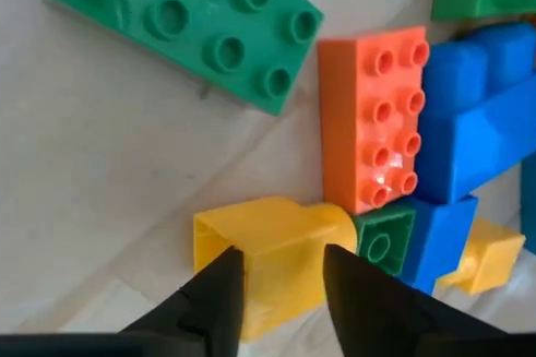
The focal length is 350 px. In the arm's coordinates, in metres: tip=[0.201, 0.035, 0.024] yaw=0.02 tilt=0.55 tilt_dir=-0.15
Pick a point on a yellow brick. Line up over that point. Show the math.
Yellow brick: pixel (262, 251)
Where the gripper would land: (281, 256)
Gap right in the picture ≈ -0.011 m
Gap up in the picture ≈ 0.009 m
Picture right, in the arm's axes = (cos(yaw), sin(yaw)) = (cos(0.02), sin(0.02)) = (1.000, 0.020)
Picture up, in the arm's axes = (-sin(yaw), cos(yaw)) = (-0.020, 1.000)
Move = gap right * picture right + gap up * picture up = -0.011 * (1.000, 0.020) + 0.009 * (-0.020, 1.000) = (-0.011, 0.009) m
Target = tip + move = (0.201, 0.035) + (-0.011, 0.009) = (0.190, 0.044) m
Length of the move = sqrt((-0.011)^2 + 0.009^2) = 0.014 m
Lined up to begin with (within 0.02 m)? 0.014 < 0.02, so yes
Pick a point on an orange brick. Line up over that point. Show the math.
Orange brick: pixel (376, 115)
Where the gripper would land: (281, 256)
Gap right in the picture ≈ 0.040 m
Gap up in the picture ≈ 0.038 m
Picture right, in the arm's axes = (cos(yaw), sin(yaw)) = (cos(0.02), sin(0.02)) = (1.000, 0.020)
Picture up, in the arm's axes = (-sin(yaw), cos(yaw)) = (-0.020, 1.000)
Move = gap right * picture right + gap up * picture up = 0.040 * (1.000, 0.020) + 0.038 * (-0.020, 1.000) = (0.039, 0.039) m
Target = tip + move = (0.201, 0.035) + (0.039, 0.039) = (0.240, 0.074) m
Length of the move = sqrt(0.039^2 + 0.039^2) = 0.055 m
Lined up to begin with (within 0.02 m)? 0.055 >= 0.02, so no
